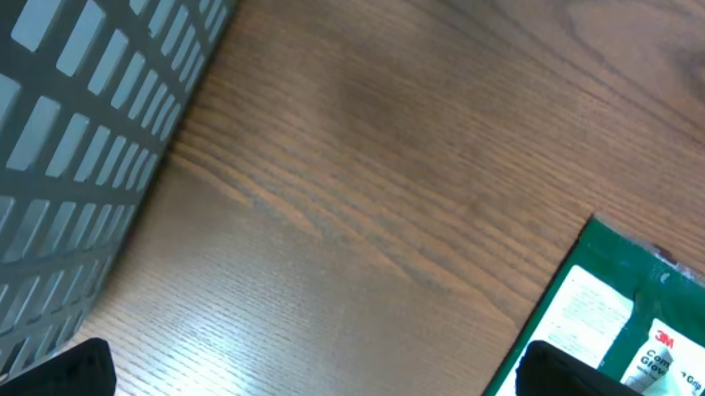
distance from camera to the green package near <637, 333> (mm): 320
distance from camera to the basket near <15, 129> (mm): 136
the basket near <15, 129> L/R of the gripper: left
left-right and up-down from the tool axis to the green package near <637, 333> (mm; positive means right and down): +243, +151
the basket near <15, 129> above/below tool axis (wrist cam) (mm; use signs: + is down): -36
